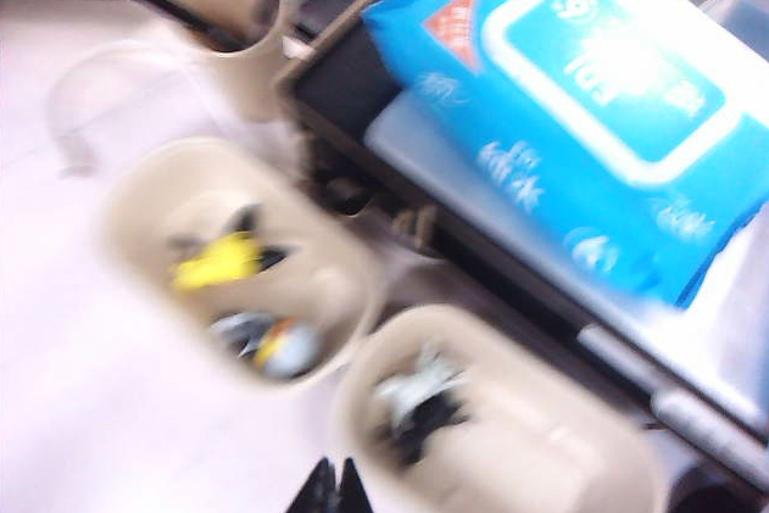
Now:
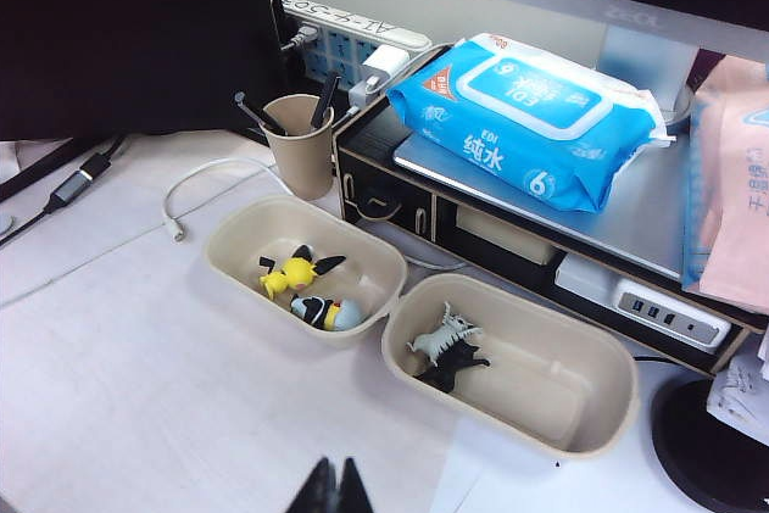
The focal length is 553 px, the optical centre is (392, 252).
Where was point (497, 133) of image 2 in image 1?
[541, 152]
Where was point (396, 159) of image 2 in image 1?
[375, 138]
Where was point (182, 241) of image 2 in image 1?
[72, 177]
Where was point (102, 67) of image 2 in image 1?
out of view
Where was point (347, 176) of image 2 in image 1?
[305, 136]
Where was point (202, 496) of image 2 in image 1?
out of view
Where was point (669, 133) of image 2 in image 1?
out of view
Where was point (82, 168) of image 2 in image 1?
out of view
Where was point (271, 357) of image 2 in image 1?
[188, 382]
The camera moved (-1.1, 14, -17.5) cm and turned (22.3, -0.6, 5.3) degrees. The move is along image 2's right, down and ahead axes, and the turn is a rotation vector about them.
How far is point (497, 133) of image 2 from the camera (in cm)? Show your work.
Same point in image 1: (541, 152)
Lens distortion: small
Without the rotation = (541, 152) rotated by (-22.3, 0.6, -5.3) degrees = (548, 356)
Parallax in y = 356 - 133 = 223 px
Pixels from centre = 356 - 252 = 104 px
Depth = (focal length * move down - pixels from centre * move ahead) / parallax = (553 * 14 - 104 * (-17.5)) / 223 = (7742 - (-1820)) / 223 = 9562 / 223 = 42.9 cm
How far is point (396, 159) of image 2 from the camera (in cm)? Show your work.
Same point in image 1: (375, 138)
Lens distortion: small
Without the rotation = (375, 138) rotated by (-22.3, 0.6, -5.3) degrees = (381, 357)
Parallax in y = 357 - 159 = 198 px
Pixels from centre = 357 - 252 = 105 px
Depth = (focal length * move down - pixels from centre * move ahead) / parallax = (553 * 14 - 105 * (-17.5)) / 198 = (7742 - (-1837.5)) / 198 = 9579.5 / 198 = 48.4 cm
